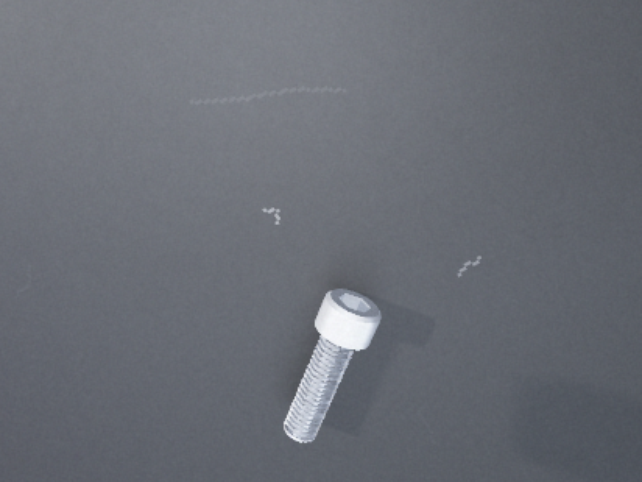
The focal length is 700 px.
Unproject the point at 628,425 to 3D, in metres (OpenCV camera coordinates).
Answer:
(0.070, 0.042, 0.169)

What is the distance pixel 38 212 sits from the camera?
0.468 ft

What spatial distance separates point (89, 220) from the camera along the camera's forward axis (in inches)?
5.67

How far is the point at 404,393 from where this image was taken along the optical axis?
16.4 centimetres

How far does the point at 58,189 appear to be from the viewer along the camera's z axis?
141mm

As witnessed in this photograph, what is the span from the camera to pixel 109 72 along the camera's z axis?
132 millimetres

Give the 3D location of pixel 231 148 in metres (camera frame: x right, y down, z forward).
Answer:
(-0.018, -0.019, 0.139)

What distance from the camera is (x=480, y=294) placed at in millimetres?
154

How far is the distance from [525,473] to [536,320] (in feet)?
0.14

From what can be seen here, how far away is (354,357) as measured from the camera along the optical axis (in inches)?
6.28

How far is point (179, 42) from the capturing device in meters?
0.13

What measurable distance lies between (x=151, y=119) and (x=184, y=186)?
1.5cm
